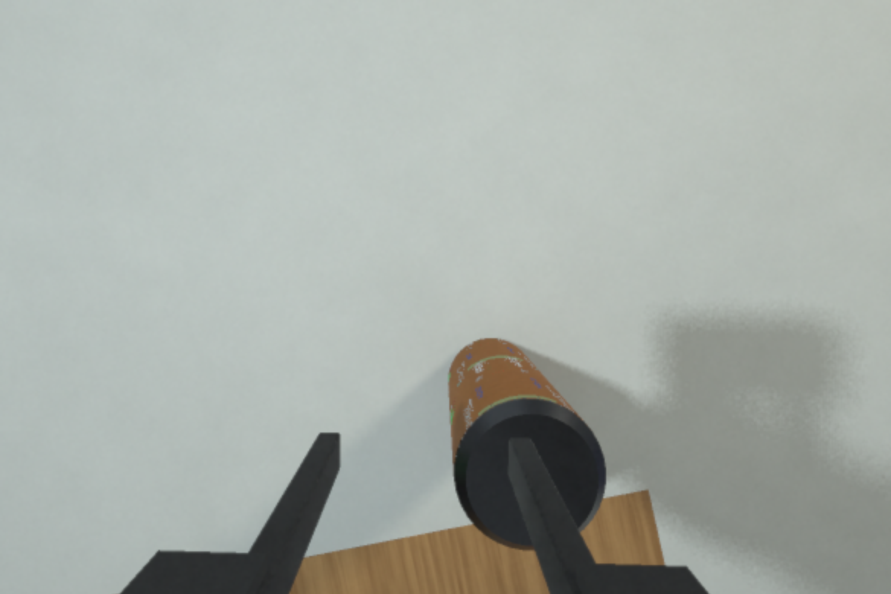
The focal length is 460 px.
claw alignment to the spot at pixel column 83, row 559: Left: 222 millimeters, then down: 149 millimeters
the can at column 501, row 415 lateral side relative to the gripper: Right
lateral and vertical gripper move to the spot at pixel column 341, row 223: Left: 55 millimeters, then up: 68 millimeters
